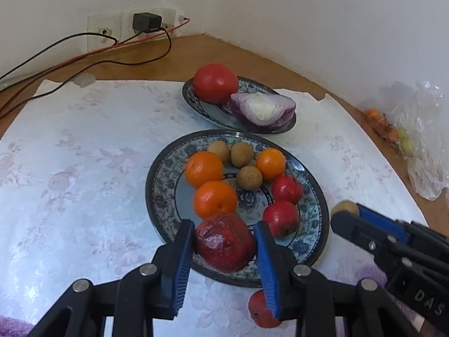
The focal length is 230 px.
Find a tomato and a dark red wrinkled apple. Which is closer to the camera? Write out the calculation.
Tomato: pixel (215, 82), depth ≈ 29.8 cm
Dark red wrinkled apple: pixel (226, 243), depth ≈ 10.3 cm
Compare the depths: 10.3 < 29.8
Closer to the camera: dark red wrinkled apple
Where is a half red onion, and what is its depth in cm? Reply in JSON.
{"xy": [263, 108], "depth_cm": 25.8}
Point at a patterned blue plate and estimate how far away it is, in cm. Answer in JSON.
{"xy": [313, 197], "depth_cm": 22.6}
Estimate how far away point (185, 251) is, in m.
0.092
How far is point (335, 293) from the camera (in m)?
0.067
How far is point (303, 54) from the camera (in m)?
0.544
